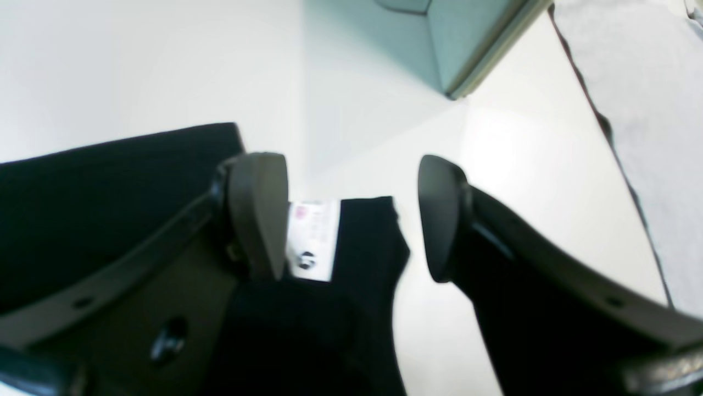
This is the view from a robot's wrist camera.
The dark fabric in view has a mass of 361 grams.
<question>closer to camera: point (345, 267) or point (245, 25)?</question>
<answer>point (345, 267)</answer>
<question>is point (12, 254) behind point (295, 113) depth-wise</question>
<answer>no</answer>
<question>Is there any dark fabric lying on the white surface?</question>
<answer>Yes, dark fabric is lying on the white surface.</answer>
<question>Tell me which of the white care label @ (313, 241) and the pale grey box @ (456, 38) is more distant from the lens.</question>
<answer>the pale grey box</answer>
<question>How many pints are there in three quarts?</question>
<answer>Six pints</answer>
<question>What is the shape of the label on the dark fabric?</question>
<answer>The label is roughly rectangular.</answer>
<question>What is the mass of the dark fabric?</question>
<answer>The dark fabric has a mass of 361 grams.</answer>
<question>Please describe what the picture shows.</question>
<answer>The picture shows two black gripper fingers above a piece of dark fabric with a small label on a white surface, with part of a pale grey-green box-like object at the top and grey material at the right.</answer>
